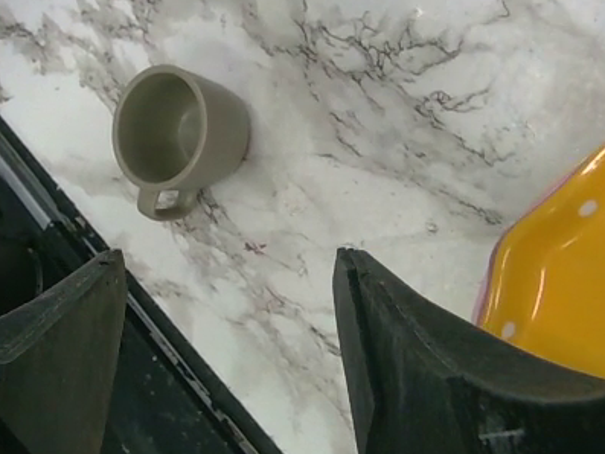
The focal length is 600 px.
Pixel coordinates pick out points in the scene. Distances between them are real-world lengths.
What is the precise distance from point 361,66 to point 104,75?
0.630ft

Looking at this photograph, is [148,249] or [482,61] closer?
[482,61]

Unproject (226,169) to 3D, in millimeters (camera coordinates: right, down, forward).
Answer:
(-43, -32, 333)

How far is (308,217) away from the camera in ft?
1.073

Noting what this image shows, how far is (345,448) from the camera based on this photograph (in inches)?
12.60

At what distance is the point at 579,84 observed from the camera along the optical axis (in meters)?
0.263

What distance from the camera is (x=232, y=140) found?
0.321 m

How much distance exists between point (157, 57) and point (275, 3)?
91mm

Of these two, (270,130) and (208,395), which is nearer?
(270,130)

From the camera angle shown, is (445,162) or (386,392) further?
(445,162)

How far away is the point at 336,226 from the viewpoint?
320 mm

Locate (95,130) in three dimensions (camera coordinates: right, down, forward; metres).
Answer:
(-0.145, -0.068, 0.405)

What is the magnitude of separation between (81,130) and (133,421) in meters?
0.202

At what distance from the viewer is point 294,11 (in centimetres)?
32.8

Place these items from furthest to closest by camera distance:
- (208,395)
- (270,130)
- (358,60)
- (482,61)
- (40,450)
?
(208,395) > (270,130) > (358,60) > (482,61) > (40,450)

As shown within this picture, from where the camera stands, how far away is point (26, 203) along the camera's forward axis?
0.437 m

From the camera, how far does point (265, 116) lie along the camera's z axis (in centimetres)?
33.8

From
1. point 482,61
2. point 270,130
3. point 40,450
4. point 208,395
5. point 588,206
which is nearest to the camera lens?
point 40,450

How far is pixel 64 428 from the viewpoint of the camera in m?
0.099

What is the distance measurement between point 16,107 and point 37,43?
0.053 metres

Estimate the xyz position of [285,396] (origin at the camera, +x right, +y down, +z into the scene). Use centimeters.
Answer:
(-1.0, 9.3, 33.6)

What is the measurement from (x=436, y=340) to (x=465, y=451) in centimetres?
2.8

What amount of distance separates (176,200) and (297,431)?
0.148m
